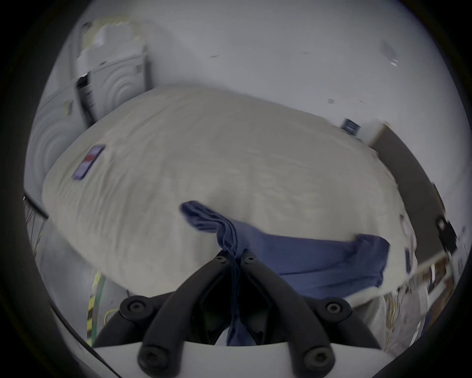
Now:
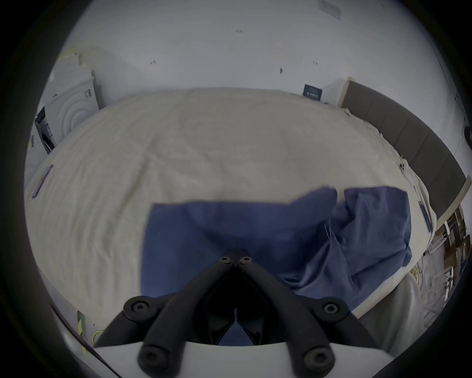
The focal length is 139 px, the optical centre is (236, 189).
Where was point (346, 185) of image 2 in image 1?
[354, 233]
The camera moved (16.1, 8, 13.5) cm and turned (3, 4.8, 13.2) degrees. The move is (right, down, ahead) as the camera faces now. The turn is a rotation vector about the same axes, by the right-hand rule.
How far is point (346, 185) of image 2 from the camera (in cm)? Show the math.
In image 1: (354, 233)
Lens distortion: too large to triangulate
Estimated depth ≈ 22.1 cm
